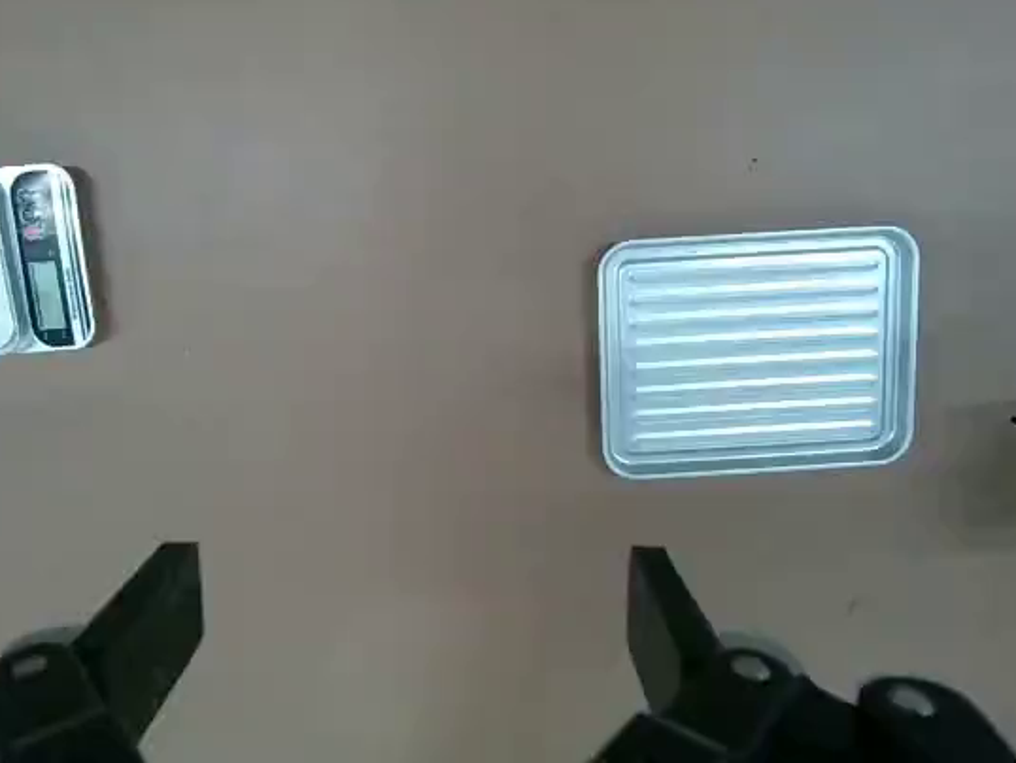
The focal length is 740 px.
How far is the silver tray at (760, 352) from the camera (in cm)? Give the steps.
Physical size ≈ 25.7 cm
Edges: (601, 359), (914, 345)
Size in pixels = √((914 − 601)² + (359 − 345)²) = 313 px
Distance = focal length × physical size / size in pixels = 740 × 25.7 / 313 = 60.8 cm
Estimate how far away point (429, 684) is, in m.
0.653
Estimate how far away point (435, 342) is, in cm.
60.6
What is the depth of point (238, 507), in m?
0.629
